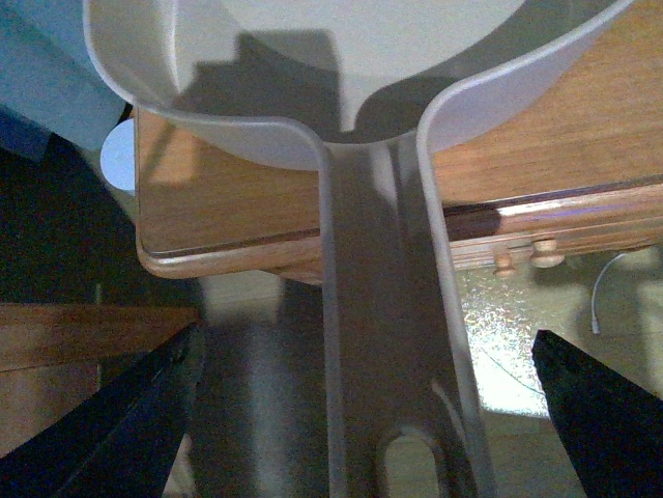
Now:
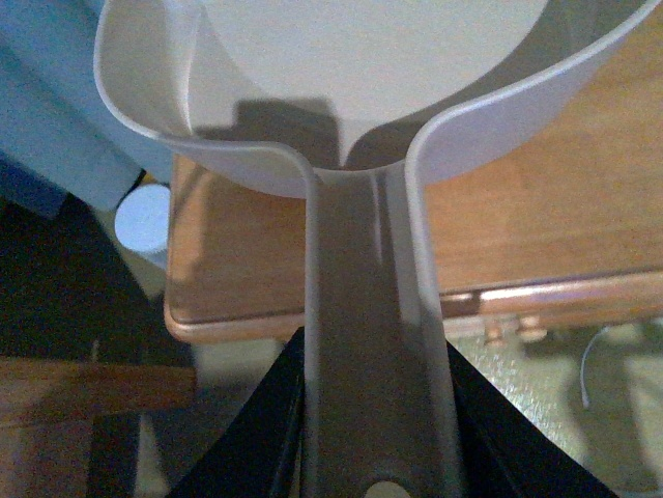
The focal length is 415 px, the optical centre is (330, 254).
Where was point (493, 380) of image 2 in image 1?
[501, 311]
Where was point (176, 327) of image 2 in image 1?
[150, 261]
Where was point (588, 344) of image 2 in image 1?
[601, 272]
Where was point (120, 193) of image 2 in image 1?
[105, 129]
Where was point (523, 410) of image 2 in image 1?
[531, 339]
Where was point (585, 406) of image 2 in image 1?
[595, 333]
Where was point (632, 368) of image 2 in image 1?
[645, 295]
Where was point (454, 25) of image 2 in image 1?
out of view
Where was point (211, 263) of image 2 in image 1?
[185, 186]
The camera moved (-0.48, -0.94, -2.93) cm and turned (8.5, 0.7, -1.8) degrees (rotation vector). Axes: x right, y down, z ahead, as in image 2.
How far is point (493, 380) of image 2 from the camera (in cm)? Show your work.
Match in image 1: (501, 311)
Lens distortion: small
Without the rotation = (501, 311) rotated by (-8.5, -0.7, 1.8) degrees = (498, 381)
Shift in x = 498 - 493 = 5 px, too small to triangulate
Depth by eye ≈ 64.0 cm
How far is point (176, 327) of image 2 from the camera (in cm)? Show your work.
Match in image 1: (150, 261)
Lens distortion: small
Without the rotation = (150, 261) rotated by (-8.5, -0.7, 1.8) degrees = (140, 318)
Shift in x = 140 - 176 = -36 px
Pixels from centre = 140 - 330 = -190 px
Depth = (focal length * move right - pixels from centre * move ahead) / shift = (415 * (-0.48) - (-190) * (-2.93)) / (-36) = (-199.2 - 556.7) / (-36) = -755.9 / (-36) = 21.0 cm
